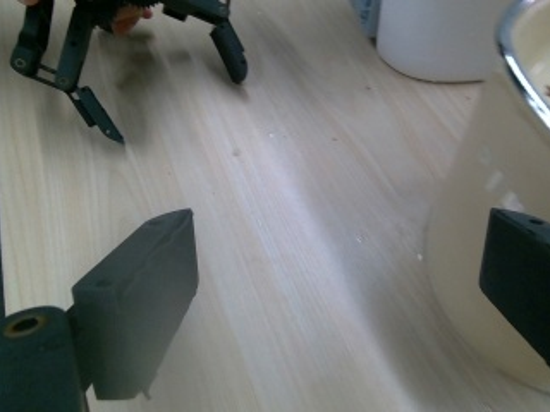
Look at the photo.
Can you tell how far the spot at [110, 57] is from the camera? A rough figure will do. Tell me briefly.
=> 0.31 m, roughly.
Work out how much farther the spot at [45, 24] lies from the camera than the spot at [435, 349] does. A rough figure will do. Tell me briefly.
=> Close to 0.05 m.
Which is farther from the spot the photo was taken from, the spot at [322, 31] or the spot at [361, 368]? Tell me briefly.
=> Looks like the spot at [322, 31].
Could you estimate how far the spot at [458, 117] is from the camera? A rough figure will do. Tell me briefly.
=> Maybe 0.26 m.
